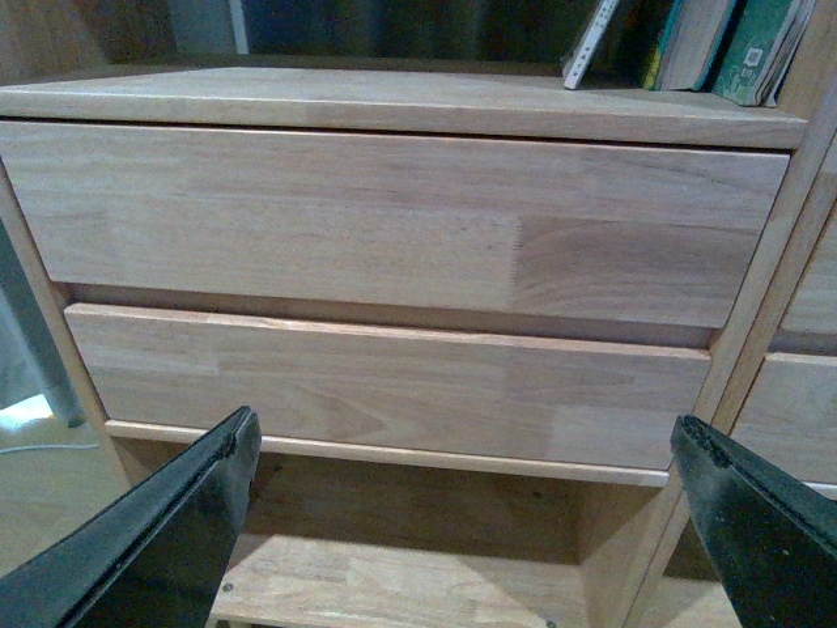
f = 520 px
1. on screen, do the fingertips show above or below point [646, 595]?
above
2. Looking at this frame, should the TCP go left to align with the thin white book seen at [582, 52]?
no
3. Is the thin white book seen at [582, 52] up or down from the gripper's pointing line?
up
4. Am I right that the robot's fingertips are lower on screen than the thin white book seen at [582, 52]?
yes
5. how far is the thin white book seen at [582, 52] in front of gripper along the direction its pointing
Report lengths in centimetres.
36.2
